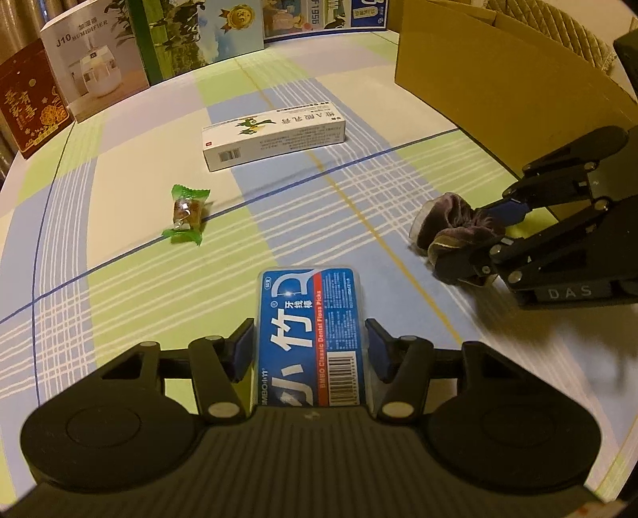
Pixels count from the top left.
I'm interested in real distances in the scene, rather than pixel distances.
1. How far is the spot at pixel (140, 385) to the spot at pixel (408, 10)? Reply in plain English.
roughly 397 millimeters
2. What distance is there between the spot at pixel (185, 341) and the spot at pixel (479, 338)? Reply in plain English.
Around 184 millimeters, point to point.
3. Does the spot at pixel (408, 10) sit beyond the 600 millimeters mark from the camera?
no
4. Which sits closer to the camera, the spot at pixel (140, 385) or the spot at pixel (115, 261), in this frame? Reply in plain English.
Going with the spot at pixel (140, 385).
